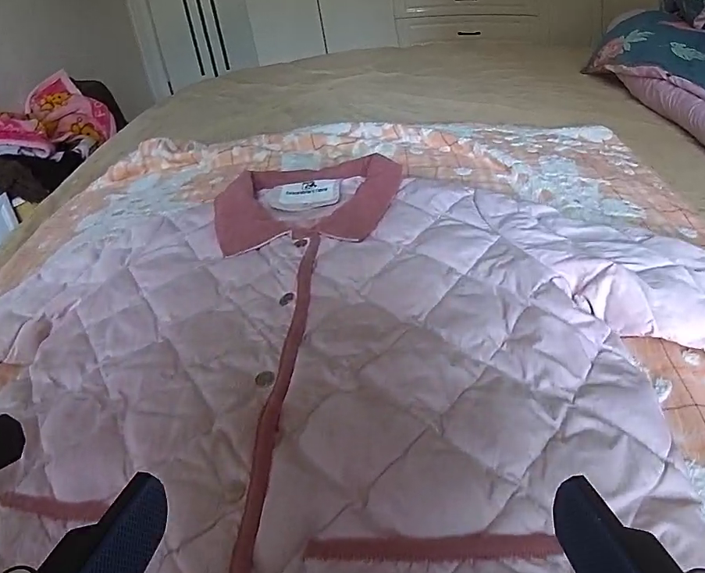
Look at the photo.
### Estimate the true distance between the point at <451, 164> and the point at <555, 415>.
47.2 cm

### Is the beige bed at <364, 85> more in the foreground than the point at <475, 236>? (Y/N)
N

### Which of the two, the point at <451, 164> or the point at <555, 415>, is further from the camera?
the point at <451, 164>

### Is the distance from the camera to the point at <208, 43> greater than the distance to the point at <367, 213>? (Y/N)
Y

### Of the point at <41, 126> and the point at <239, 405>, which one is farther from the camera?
the point at <41, 126>

